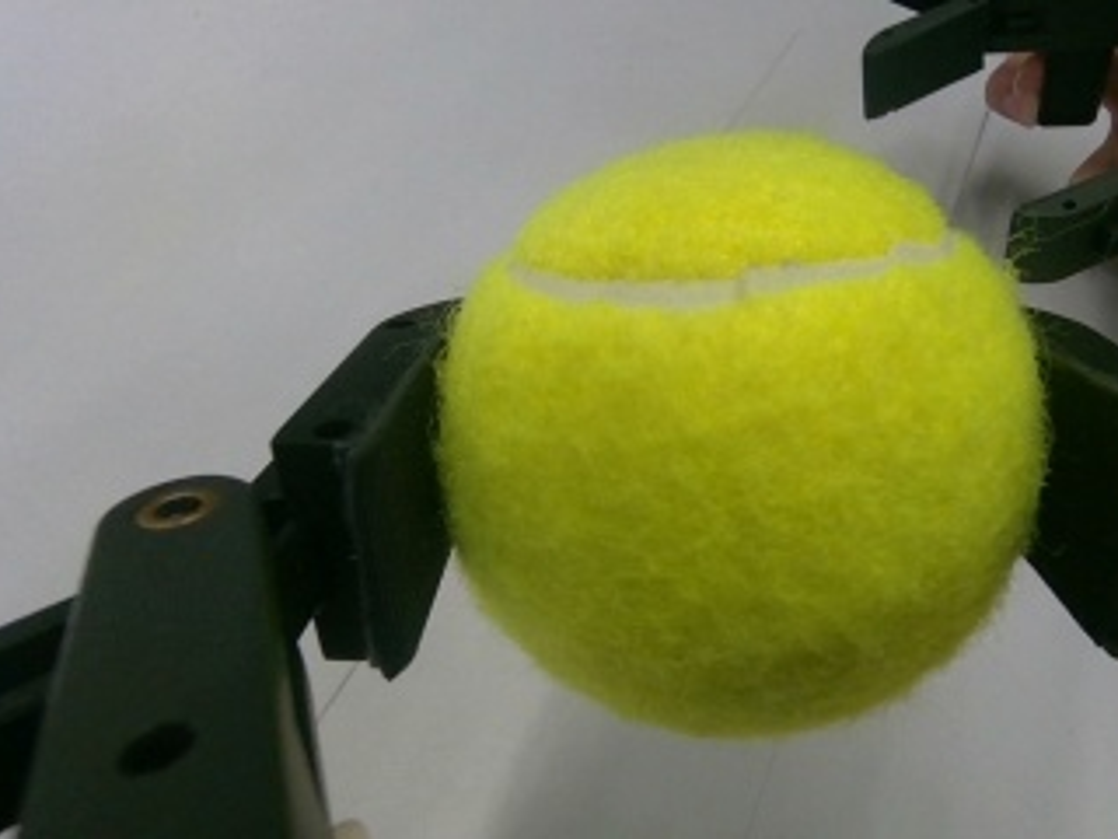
lens-to-tennis ball distance:
3 inches
